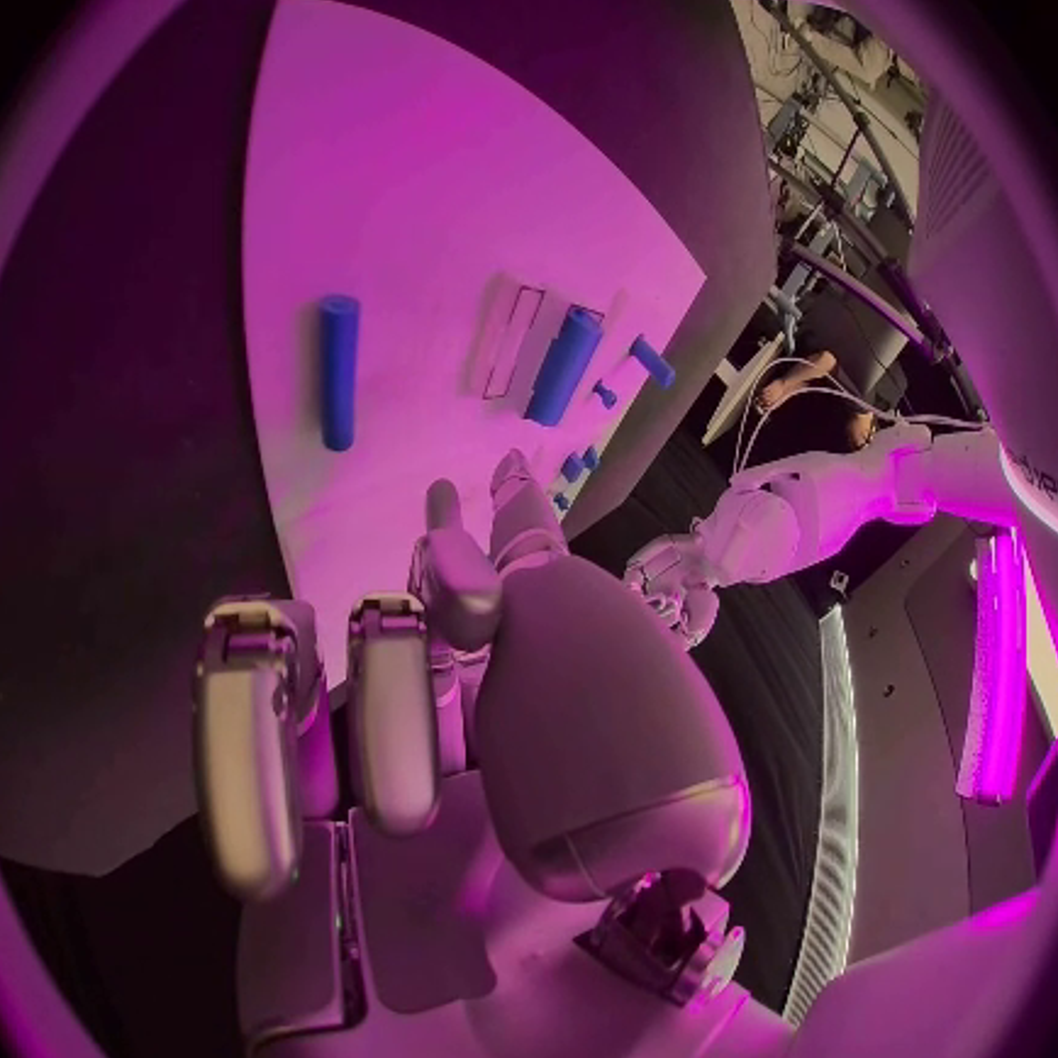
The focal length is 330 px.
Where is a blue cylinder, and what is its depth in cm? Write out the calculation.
Pixel: (337, 371)
Opposite edges: (338, 296), (338, 449)
Apparent span = 449 - 296 = 153 px
Real span ~ 5.0 cm
Distance = focal length * real span / apparent span = 330 * 5.0 / 153 = 10.8 cm
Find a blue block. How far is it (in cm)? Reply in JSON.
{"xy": [561, 364], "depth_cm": 17.5}
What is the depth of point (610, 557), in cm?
119.9
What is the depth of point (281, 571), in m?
0.161
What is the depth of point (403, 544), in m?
0.235
